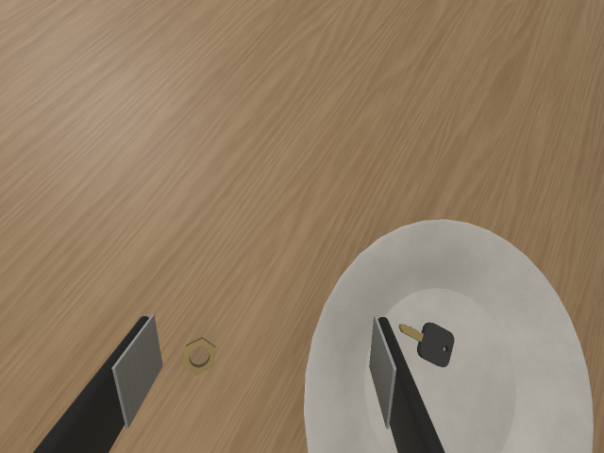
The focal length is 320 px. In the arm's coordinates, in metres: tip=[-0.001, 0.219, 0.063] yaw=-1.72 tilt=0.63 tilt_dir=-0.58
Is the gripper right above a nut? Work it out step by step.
Nut: at (203, 366)
Spot straight below the gripper: (231, 321)
Error right in the image ≈ -0.014 m
Error up in the image ≈ -0.022 m
Image right, in the arm's axes = (cos(yaw), sin(yaw)) = (cos(-1.72), sin(-1.72)) = (-0.149, -0.989)
Image up, in the arm's axes = (-sin(yaw), cos(yaw)) = (0.989, -0.149)
Move = error right × image right + error up × image up = -0.014 × (-0.149, -0.989) + (-0.022) × (0.989, -0.149) = (-0.020, 0.017) m
New position = tip + move = (-0.001, 0.219) + (-0.020, 0.017) = (-0.021, 0.236) m
Distance to move = √((-0.020)² + 0.017²) = 0.026 m
Lined up (within 0.02 m)? 0.026 ≥ 0.02, so no
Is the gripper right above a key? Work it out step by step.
Key: at (432, 343)
Spot straight below the gripper: (231, 321)
Error right in the image ≈ 0.134 m
Error up in the image ≈ -0.015 m
Image right, in the arm's axes = (cos(yaw), sin(yaw)) = (cos(-1.72), sin(-1.72)) = (-0.149, -0.989)
Image up, in the arm's axes = (-sin(yaw), cos(yaw)) = (0.989, -0.149)
Move = error right × image right + error up × image up = 0.134 × (-0.149, -0.989) + (-0.015) × (0.989, -0.149) = (-0.035, -0.130) m
New position = tip + move = (-0.001, 0.219) + (-0.035, -0.130) = (-0.036, 0.089) m
Distance to move = √((-0.035)² + (-0.130)²) = 0.135 m
Lined up (within 0.02 m)? 0.135 ≥ 0.02, so no
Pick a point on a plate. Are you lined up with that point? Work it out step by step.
Plate: at (494, 358)
Spot straight below the gripper: (231, 321)
Error right in the image ≈ 0.189 m
Error up in the image ≈ -0.027 m
Image right, in the arm's axes = (cos(yaw), sin(yaw)) = (cos(-1.72), sin(-1.72)) = (-0.149, -0.989)
Image up, in the arm's axes = (-sin(yaw), cos(yaw)) = (0.989, -0.149)
Move = error right × image right + error up × image up = 0.189 × (-0.149, -0.989) + (-0.027) × (0.989, -0.149) = (-0.055, -0.183) m
New position = tip + move = (-0.001, 0.219) + (-0.055, -0.183) = (-0.056, 0.036) m
Distance to move = √((-0.055)² + (-0.183)²) = 0.191 m
Lined up (within 0.02 m)? 0.191 ≥ 0.02, so no
